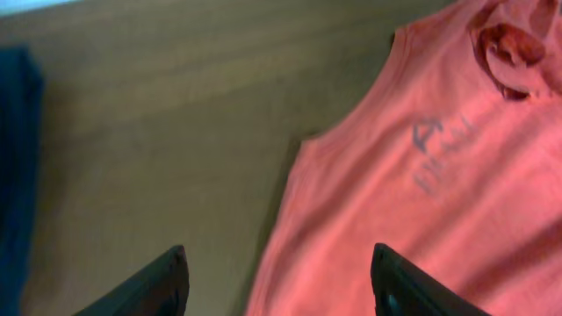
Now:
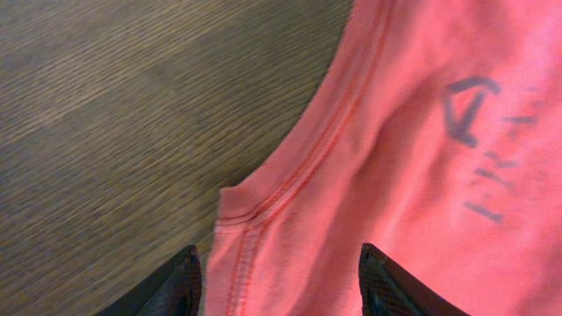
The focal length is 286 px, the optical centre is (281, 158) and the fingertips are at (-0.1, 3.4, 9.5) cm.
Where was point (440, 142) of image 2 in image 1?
[408, 146]
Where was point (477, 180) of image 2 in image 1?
[422, 169]
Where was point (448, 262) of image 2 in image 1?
[399, 204]
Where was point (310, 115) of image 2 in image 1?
[351, 118]
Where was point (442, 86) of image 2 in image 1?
[415, 120]
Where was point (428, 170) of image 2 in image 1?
[399, 158]
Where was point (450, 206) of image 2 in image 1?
[406, 178]
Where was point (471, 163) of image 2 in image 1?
[421, 161]
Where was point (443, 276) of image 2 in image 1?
[395, 211]
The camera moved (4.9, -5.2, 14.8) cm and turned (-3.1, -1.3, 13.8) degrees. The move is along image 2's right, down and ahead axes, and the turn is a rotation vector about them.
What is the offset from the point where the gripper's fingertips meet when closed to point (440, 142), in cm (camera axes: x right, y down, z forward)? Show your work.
Same point in image 1: (408, 146)
Lens distortion: small
With the camera's turn undone = (408, 146) rotated by (3.1, 1.3, -13.8) degrees = (408, 99)
Shift in y = 99 − 142 = -43 px
Pixels from centre = 99 − 158 = -59 px
Depth = (focal length × move down − pixels from centre × move ahead) / shift = (286 × (-5.2) − (-59) × 14.8) / (-43) = (-1487.2 − (-873.2)) / (-43) = -614 / (-43) = 14.3 cm
Right of the camera = (x − centre x) × depth / focal length = (440 − 281) × 14.3 / 286 = 8.0 cm
Down from the camera = (y − centre y) × depth / focal length = (142 − 158) × 14.3 / 286 = -0.8 cm
From the fingertips = (right, down, depth) − fingertips = (8.0, -0.8, 14.3) − (-0.1, 3.4, 9.5) = (8.1, -4.2, 4.8) cm
Is that point where the fingertips would close? no
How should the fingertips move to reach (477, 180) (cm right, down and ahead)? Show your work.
Same point in image 1: (422, 169)
Lens distortion: small
With the camera's turn undone = (422, 169) rotated by (3.1, 1.3, -13.8) degrees = (427, 118)
Shift in y = 118 − 180 = -62 px
Pixels from centre = 118 − 158 = -40 px
Depth = (focal length × move down − pixels from centre × move ahead) / shift = (286 × (-5.2) − (-40) × 14.8) / (-62) = (-1487.2 − (-592)) / (-62) = -895.2 / (-62) = 14.4 cm
Right of the camera = (x − centre x) × depth / focal length = (477 − 281) × 14.4 / 286 = 9.9 cm
Down from the camera = (y − centre y) × depth / focal length = (180 − 158) × 14.4 / 286 = 1.1 cm
From the fingertips = (right, down, depth) − fingertips = (9.9, 1.1, 14.4) − (-0.1, 3.4, 9.5) = (10.0, -2.3, 4.9) cm
Is that point where the fingertips would close? no
